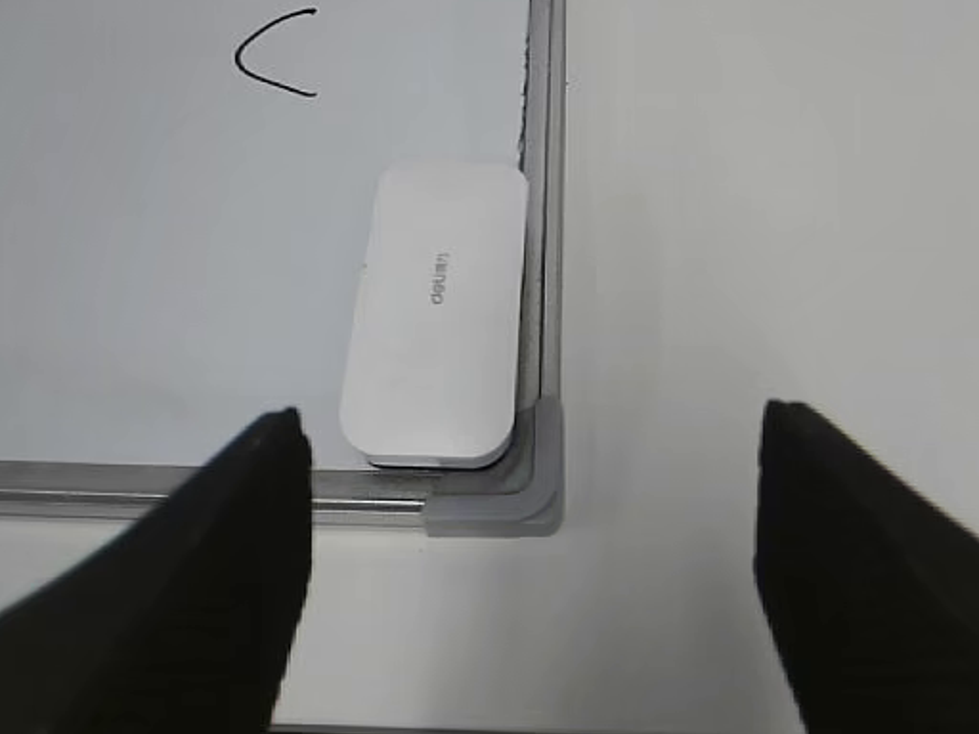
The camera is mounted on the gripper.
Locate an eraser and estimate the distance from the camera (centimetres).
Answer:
(436,314), 36.2 centimetres
